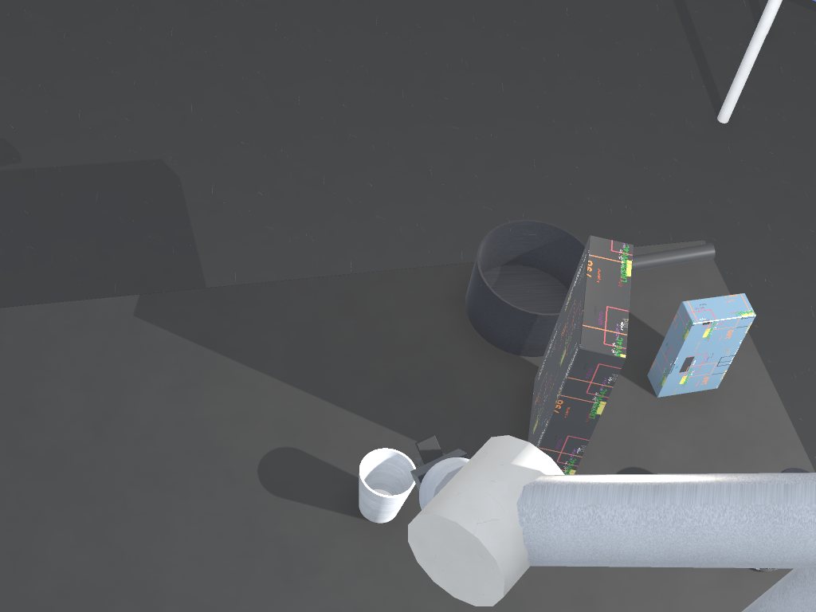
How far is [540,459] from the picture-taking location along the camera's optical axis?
55.66 inches

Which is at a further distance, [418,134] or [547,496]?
[418,134]

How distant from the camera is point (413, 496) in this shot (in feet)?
6.970

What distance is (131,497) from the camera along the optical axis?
205.3 cm

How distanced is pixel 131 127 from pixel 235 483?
182.3cm

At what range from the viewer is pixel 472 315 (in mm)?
2309

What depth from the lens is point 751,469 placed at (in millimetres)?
2243

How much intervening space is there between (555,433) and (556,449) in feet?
0.103

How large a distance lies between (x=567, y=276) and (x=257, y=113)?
163.4 cm

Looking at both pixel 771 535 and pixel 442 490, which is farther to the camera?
pixel 442 490

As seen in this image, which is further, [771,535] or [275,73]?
[275,73]

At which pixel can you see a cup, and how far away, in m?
(384, 484), 2.110 m

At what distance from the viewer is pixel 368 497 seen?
2045 mm

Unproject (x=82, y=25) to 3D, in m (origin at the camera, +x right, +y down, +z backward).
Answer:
(-0.763, -0.657, -3.935)

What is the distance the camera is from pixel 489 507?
4.510ft

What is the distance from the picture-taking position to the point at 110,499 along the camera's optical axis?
2.046m

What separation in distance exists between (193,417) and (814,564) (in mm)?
1013

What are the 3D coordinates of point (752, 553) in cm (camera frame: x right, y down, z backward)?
(27.3, 19.6, -132.8)
